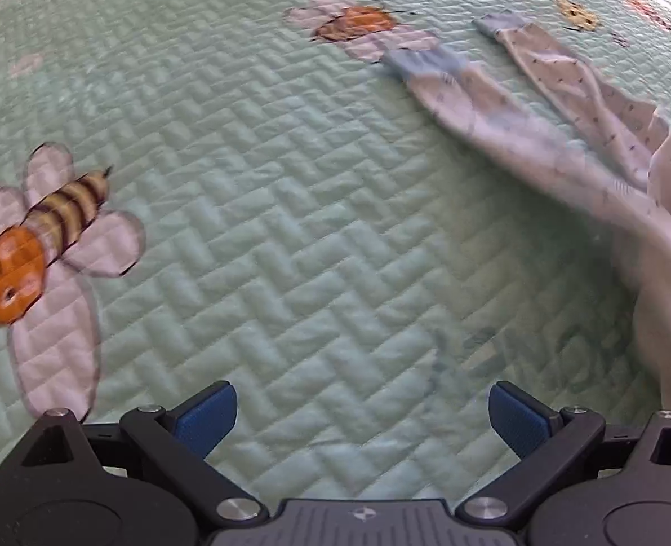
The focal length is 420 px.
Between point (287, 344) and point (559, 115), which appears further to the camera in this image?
point (559, 115)

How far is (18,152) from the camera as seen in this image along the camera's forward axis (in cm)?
24.2

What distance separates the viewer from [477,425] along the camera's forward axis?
17.7 cm

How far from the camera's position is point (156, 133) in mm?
251

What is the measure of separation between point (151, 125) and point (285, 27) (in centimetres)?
15.2

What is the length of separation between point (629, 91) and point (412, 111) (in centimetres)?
27.8

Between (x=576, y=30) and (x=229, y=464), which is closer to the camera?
(x=229, y=464)

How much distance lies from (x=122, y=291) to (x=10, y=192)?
13.8 cm

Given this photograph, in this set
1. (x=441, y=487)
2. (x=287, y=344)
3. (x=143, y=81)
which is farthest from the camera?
(x=143, y=81)

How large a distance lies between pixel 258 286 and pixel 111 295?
7.7 centimetres

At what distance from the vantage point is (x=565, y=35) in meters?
0.373

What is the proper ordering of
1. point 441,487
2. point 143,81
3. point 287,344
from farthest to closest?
point 143,81
point 287,344
point 441,487

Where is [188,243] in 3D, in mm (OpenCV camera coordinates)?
(-76, -16, 209)

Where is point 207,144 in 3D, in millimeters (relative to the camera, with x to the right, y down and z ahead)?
(-80, -80, 246)

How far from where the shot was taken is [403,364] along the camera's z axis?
189 mm

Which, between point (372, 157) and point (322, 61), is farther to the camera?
point (322, 61)

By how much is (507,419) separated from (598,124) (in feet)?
0.856

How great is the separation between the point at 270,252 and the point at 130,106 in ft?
0.559

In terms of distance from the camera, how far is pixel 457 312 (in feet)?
0.667

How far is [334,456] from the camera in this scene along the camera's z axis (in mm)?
167

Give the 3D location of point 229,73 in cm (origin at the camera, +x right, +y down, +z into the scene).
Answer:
(-8.1, -14.8, 28.2)

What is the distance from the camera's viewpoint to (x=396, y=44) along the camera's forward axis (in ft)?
1.031

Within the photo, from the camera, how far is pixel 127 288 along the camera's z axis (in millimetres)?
195
